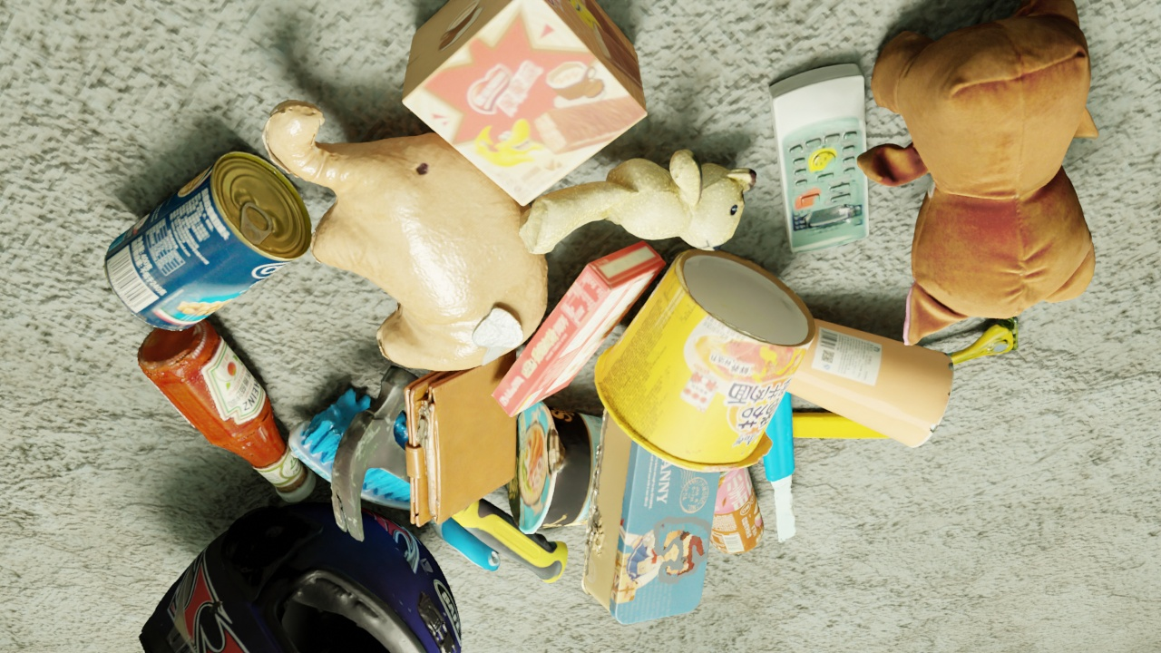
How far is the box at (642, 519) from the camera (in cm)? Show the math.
Endpoints: (646, 449), (622, 623)
Actual span ≈ 13.9 cm
Span in the image = √((646 - 622)² + (623 - 449)²) = 176 px
Focal length ≈ 830 px
Depth = focal length × actual span / span in the image = 830 × 13.9 / 176 = 65.6 cm
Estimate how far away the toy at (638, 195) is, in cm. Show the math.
Endpoints: (527, 210), (744, 205)
Actual span ≈ 13.6 cm
Span in the image = √((744 - 527)² + (210 - 205)²) = 217 px
Depth = focal length × actual span / span in the image = 830 × 13.6 / 217 = 52.0 cm
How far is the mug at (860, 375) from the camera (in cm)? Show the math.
Endpoints: (807, 352), (946, 407)
Actual span ≈ 11.6 cm
Span in the image = √((946 - 807)² + (407 - 352)²) = 149 px
Depth = focal length × actual span / span in the image = 830 × 11.6 / 149 = 64.6 cm
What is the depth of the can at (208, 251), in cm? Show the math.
Endpoints: (128, 308), (290, 181)
Actual span ≈ 13.3 cm
Span in the image = √((290 - 128)² + (308 - 181)²) = 206 px
Depth = focal length × actual span / span in the image = 830 × 13.3 / 206 = 53.6 cm
